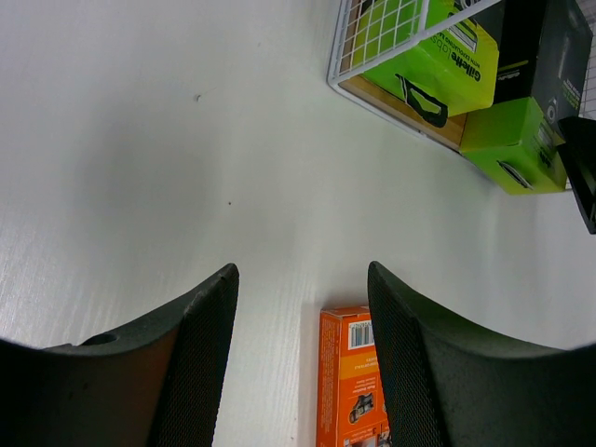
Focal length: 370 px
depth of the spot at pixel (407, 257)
Approximately 0.314 m
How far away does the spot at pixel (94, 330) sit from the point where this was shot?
Approximately 0.182 m
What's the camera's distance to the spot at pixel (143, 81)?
Approximately 0.196 m
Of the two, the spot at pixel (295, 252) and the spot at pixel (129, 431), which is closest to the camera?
The spot at pixel (129, 431)
